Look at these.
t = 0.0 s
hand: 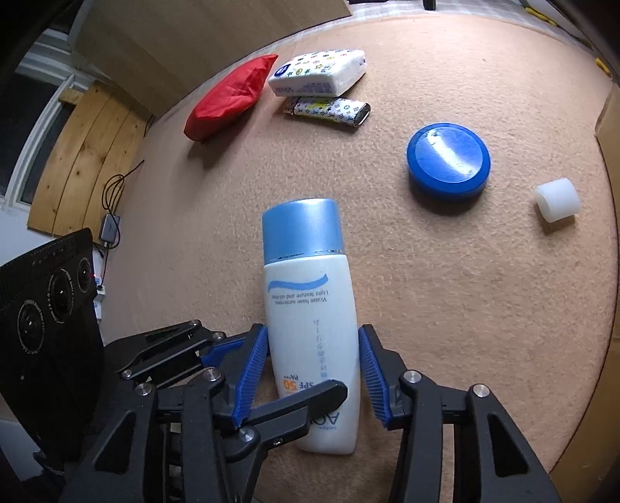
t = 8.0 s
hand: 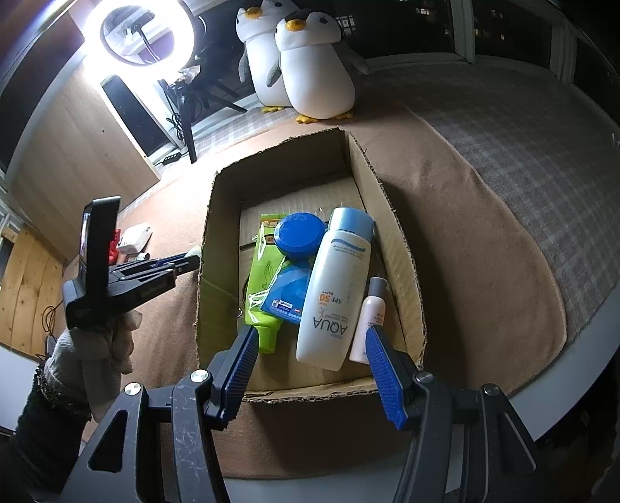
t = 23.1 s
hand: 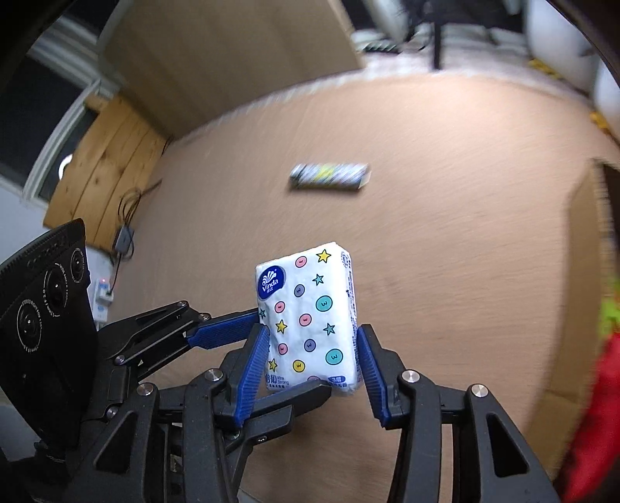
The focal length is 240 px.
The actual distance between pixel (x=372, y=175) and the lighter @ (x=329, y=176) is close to 4 cm.
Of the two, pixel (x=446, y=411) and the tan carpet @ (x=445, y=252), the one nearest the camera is pixel (x=446, y=411).
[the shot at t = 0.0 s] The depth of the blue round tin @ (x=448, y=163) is 10 cm.
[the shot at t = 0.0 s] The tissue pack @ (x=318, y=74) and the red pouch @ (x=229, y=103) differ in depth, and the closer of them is the tissue pack.
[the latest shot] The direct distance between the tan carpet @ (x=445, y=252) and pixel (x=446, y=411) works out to 12 cm.
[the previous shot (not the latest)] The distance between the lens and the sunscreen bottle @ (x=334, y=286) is 19 cm.
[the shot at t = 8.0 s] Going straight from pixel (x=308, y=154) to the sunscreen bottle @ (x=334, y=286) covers 17 cm.
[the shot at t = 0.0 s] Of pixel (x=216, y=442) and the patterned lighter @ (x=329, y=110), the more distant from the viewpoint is the patterned lighter @ (x=329, y=110).
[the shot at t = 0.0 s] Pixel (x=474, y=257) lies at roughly 10 cm from the camera.
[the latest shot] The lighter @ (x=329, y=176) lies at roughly 21 cm from the camera.
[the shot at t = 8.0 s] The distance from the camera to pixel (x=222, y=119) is 50 cm.
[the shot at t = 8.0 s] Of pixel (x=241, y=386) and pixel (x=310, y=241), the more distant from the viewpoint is pixel (x=310, y=241).
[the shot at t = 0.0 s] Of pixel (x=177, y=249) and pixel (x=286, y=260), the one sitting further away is pixel (x=177, y=249).
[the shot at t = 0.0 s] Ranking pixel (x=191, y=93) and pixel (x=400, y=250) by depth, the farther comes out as pixel (x=191, y=93).
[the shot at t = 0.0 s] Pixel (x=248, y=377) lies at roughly 8 cm from the camera.
